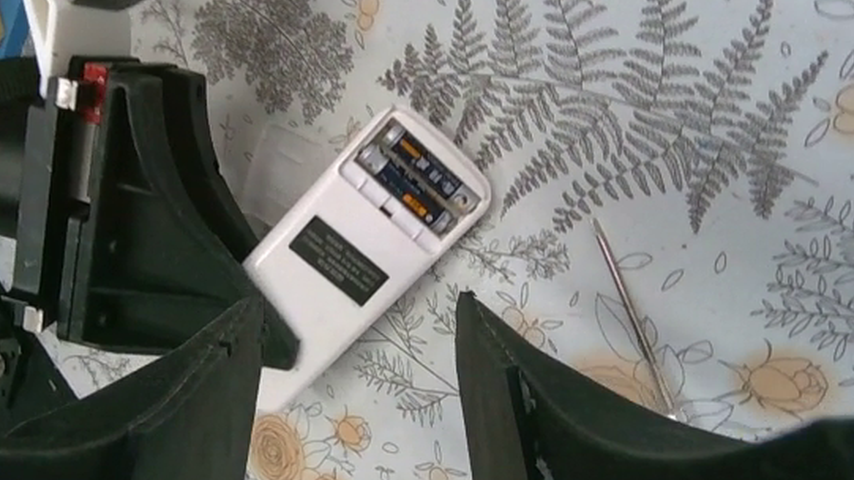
can u tell if the batteries at x=420, y=174 is left or right of gripper
1) right 2) left
1
Which way should the end effector shift to line up with the thin metal rod at x=633, y=321, left or right?
1) right 2) left
1
How far is the white remote at x=365, y=242 laterally from where the fingertips are?
Right by 0.1 centimetres.
The thin metal rod at x=633, y=321: still ahead of the fingertips after they advance 1.9 centimetres in the direction they face?
1) Yes 2) No
1
Is the batteries at x=420, y=174 still farther away than 10 centimetres along the line the tool tip is pointing?
1) No 2) Yes
1
How far forward is the white remote at x=365, y=242, measured from the fingertips along where the gripper points?
1) 23.1 centimetres 2) 6.5 centimetres 3) 12.3 centimetres
2
